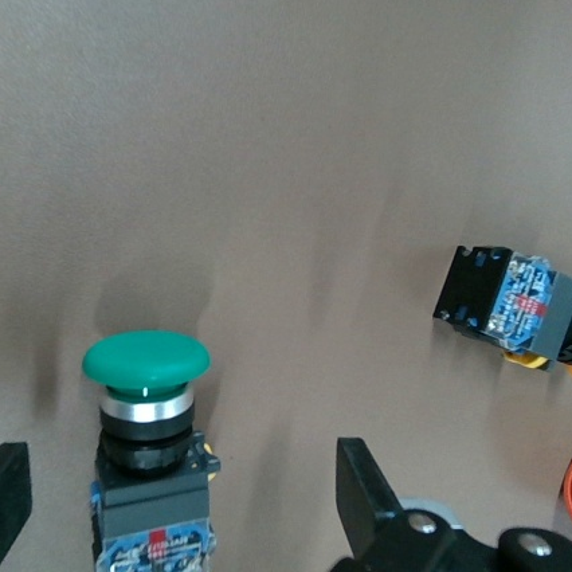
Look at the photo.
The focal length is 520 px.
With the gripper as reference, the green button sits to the left.
